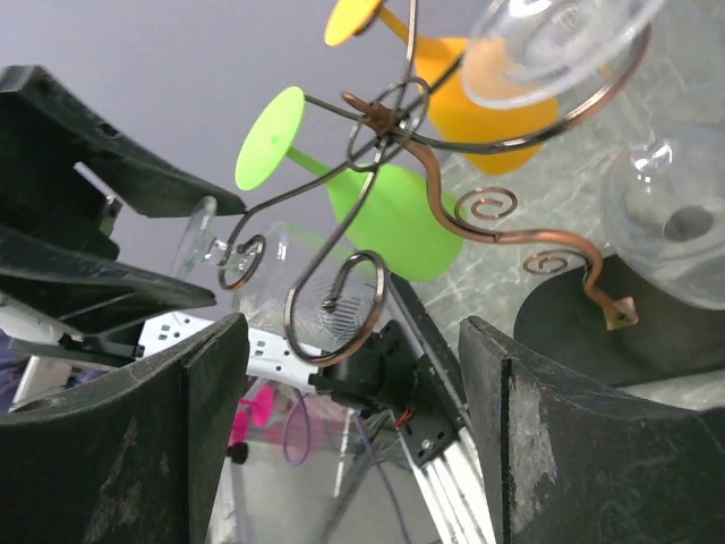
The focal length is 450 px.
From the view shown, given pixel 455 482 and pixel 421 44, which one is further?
pixel 455 482

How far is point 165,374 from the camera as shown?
3.60 inches

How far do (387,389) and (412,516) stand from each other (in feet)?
0.49

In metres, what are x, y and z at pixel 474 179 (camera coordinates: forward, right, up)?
(0.636, 0.147, 0.127)

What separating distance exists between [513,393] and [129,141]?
0.24 metres

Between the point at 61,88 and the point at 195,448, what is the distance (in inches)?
8.47

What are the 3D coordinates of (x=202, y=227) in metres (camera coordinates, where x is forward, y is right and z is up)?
(0.243, -0.092, 0.023)

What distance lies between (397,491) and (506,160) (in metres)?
0.42

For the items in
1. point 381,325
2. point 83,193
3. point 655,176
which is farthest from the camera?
point 381,325

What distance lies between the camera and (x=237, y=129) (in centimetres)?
60.8

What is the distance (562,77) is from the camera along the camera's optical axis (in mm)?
127

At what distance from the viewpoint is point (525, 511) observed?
88mm

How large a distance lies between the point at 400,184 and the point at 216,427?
24.0 cm

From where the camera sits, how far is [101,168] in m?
0.25

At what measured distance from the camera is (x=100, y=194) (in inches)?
10.59

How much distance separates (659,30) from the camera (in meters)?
0.49

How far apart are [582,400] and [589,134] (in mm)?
522

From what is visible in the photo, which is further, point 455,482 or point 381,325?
point 381,325

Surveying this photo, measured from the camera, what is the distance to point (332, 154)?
674mm

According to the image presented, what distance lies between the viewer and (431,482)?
505 millimetres

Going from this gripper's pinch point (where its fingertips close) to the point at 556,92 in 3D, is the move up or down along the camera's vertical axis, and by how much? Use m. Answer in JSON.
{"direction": "up", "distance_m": 0.068}

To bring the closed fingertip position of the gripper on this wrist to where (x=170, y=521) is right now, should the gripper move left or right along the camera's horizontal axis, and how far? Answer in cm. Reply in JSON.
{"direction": "left", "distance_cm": 3.9}

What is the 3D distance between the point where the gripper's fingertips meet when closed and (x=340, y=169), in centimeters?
11.9

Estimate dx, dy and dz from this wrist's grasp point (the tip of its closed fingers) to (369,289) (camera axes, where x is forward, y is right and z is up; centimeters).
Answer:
(14.3, 0.2, 0.3)

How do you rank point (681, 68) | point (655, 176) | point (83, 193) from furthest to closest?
point (681, 68)
point (83, 193)
point (655, 176)

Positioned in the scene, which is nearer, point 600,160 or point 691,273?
point 691,273

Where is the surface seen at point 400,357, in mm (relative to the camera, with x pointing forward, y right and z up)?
(571, 38, -113)
